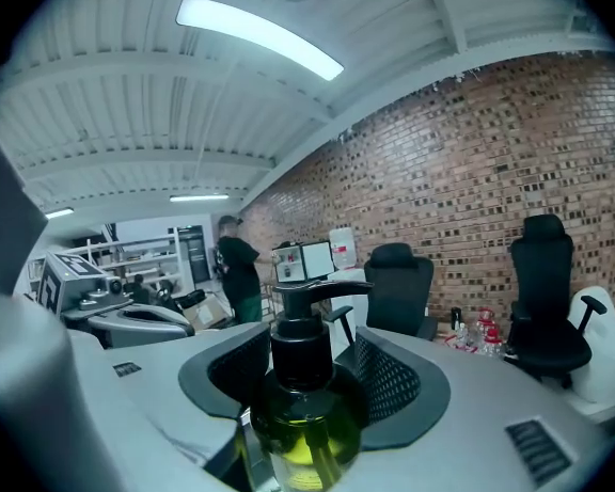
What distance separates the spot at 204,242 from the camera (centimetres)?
626.6

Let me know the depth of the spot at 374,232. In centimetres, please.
243.7

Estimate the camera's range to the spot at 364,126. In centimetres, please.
222.1

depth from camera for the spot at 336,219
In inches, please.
117.9

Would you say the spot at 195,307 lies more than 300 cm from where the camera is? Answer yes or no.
no

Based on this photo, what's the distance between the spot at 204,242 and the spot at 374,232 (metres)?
6.693

